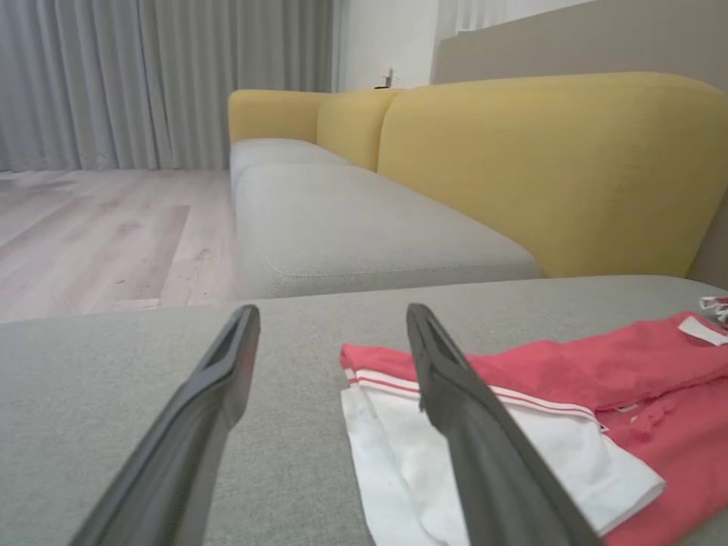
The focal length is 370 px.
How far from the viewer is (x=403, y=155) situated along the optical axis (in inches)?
55.87

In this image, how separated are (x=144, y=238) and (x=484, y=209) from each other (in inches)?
56.92

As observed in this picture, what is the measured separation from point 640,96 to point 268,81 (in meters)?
3.23

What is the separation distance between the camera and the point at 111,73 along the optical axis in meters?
2.82

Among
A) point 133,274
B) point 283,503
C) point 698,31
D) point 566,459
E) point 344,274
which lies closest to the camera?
point 283,503

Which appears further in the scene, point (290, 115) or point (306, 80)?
point (306, 80)

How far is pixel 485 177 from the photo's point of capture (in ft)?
3.20

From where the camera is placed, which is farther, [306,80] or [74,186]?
[306,80]

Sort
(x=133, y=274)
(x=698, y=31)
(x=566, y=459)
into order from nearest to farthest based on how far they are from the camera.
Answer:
(x=566, y=459)
(x=698, y=31)
(x=133, y=274)

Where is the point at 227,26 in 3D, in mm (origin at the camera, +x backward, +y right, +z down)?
(-2983, -1125, -2037)

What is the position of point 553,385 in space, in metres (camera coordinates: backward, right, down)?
(-0.281, 0.140, 0.084)

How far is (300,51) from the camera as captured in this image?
324.9 centimetres

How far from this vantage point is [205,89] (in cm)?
310.1

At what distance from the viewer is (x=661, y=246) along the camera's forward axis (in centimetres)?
73.0

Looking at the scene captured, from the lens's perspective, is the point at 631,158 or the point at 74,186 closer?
the point at 631,158

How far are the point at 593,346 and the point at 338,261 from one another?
380 mm

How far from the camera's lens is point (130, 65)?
9.338ft

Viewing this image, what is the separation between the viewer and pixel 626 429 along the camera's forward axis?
0.25 meters

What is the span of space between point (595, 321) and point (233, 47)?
3557 millimetres

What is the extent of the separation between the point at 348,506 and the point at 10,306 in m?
1.33

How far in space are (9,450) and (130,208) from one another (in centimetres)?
216.8

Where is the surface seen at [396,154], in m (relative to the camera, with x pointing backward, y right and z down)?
(-1.483, 0.123, -0.465)

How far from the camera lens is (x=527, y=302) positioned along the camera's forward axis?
0.45 meters
